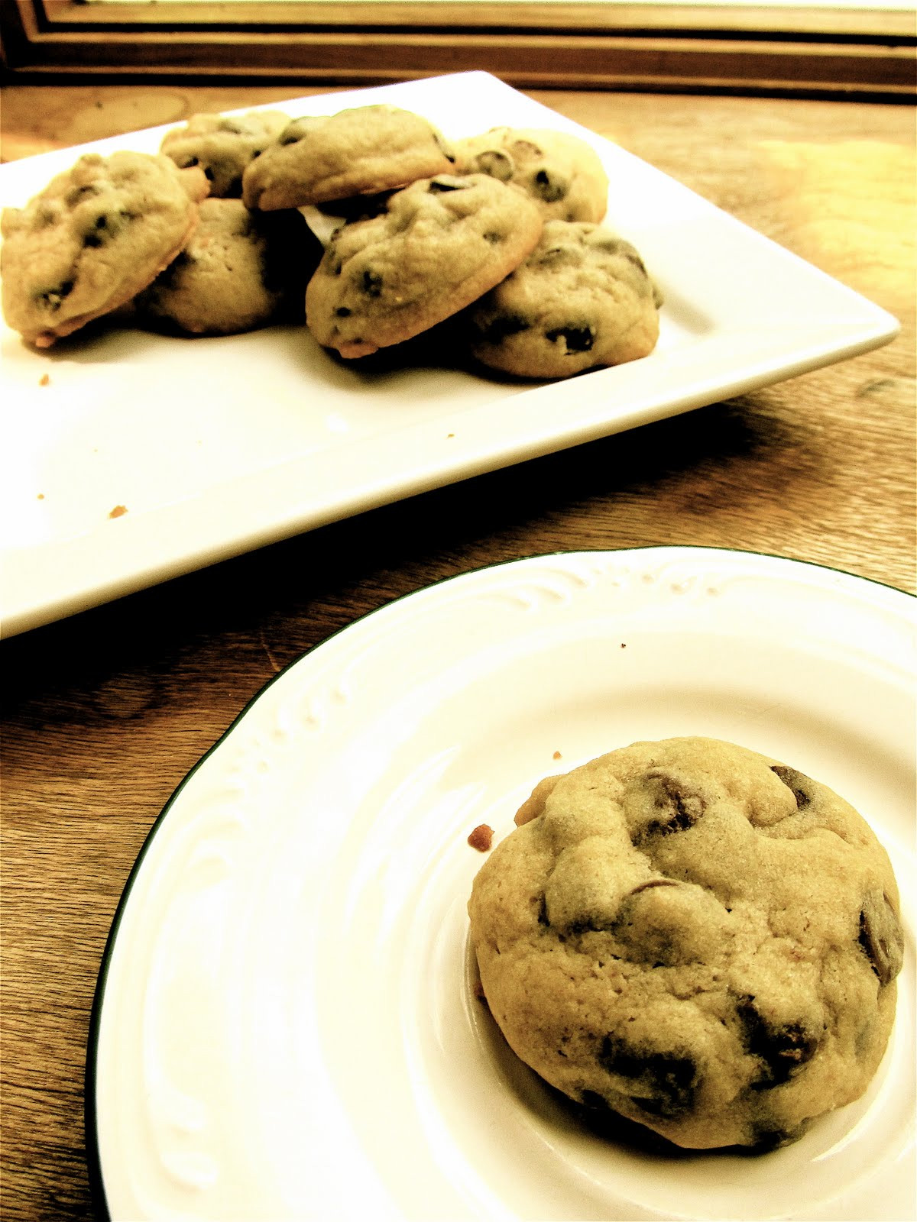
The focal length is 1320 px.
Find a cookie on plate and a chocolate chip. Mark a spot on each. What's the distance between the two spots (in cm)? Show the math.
Cookie on plate: pixel (692, 940), depth ≈ 20.3 cm
Chocolate chip: pixel (653, 1077), depth ≈ 19.6 cm
Difference in the image plane ≈ 2.0 cm
Depth difference = 20.3 − 19.6 = 0.7 cm
Straight-line distance = √(difference in the image plane² + depth difference²) = √(2.0² + 0.7²) = 2.1 cm
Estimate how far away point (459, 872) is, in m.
0.236
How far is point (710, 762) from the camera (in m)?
0.227
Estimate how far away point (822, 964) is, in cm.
20.6
